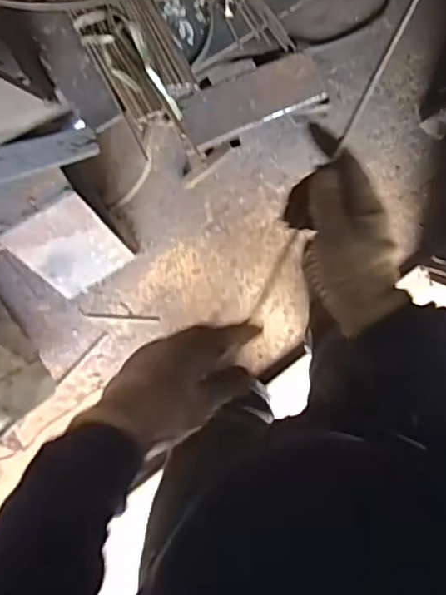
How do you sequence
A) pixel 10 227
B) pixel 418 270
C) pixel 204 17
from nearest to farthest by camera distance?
pixel 204 17, pixel 10 227, pixel 418 270

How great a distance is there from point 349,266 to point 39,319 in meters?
1.068

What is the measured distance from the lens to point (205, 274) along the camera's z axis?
4.390ft

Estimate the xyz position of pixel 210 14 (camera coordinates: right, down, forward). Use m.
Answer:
(-0.028, -0.455, 0.863)

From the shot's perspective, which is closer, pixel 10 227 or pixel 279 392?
pixel 10 227

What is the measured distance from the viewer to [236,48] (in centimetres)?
87.1

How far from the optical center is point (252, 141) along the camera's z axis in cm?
124.9

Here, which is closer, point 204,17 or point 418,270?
point 204,17

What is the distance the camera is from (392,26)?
1.188 metres

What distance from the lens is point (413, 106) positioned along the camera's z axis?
123.4cm

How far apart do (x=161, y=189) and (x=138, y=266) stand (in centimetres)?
17.7

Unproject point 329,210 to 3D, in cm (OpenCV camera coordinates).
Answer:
(8.1, -6.6, 42.4)

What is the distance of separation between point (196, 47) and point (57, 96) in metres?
0.229

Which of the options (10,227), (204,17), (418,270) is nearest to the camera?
(204,17)

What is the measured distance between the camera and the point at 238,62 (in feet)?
3.251

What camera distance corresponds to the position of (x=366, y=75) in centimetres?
121.6

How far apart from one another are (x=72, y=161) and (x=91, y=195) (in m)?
0.142

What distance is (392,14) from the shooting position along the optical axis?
1.188 m

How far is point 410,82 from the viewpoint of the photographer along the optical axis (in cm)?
122.5

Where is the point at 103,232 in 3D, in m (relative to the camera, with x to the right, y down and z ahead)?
(-0.226, -0.138, 1.176)

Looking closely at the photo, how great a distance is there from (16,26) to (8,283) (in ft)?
2.054

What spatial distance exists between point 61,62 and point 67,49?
0.075ft

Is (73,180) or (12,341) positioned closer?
(73,180)
